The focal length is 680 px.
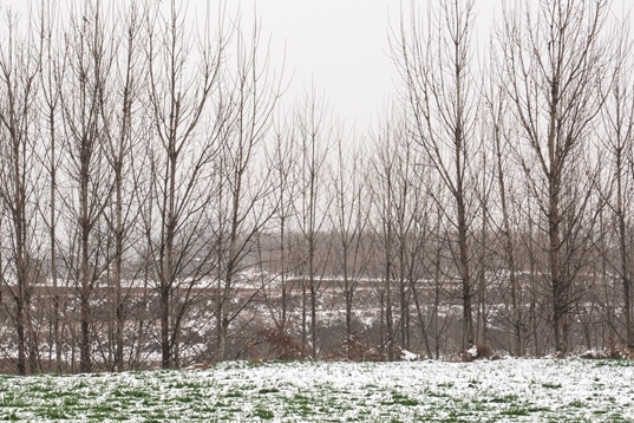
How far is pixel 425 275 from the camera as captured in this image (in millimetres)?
27572

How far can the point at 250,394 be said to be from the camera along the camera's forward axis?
1064 centimetres

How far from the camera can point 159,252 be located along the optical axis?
16.3 meters

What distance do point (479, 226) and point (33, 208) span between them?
15.5 meters

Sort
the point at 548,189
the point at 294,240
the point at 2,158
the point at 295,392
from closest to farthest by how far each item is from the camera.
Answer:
the point at 295,392 → the point at 2,158 → the point at 548,189 → the point at 294,240

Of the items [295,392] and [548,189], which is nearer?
[295,392]

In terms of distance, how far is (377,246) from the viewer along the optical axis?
27.4 meters

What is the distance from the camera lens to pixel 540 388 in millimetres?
11637

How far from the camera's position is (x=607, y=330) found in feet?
102

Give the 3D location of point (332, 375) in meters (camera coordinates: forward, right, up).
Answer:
(13.23, 0.25, -3.14)

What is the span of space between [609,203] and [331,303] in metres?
14.0

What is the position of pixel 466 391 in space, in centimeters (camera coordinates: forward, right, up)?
(1134, 232, -287)

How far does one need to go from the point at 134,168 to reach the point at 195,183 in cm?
185

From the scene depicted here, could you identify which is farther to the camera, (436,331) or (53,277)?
(436,331)

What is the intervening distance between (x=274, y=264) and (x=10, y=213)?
10888mm

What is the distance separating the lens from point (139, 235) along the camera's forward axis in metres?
17.0

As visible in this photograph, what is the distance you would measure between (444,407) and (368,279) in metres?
20.8

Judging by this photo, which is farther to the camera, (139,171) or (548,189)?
(548,189)

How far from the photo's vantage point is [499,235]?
2465 cm

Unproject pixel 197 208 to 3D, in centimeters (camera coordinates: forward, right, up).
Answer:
(1627, -292, 6)

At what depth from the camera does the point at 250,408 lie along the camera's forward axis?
921 centimetres

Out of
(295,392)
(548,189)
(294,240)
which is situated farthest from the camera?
(294,240)

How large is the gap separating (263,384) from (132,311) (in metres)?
7.99
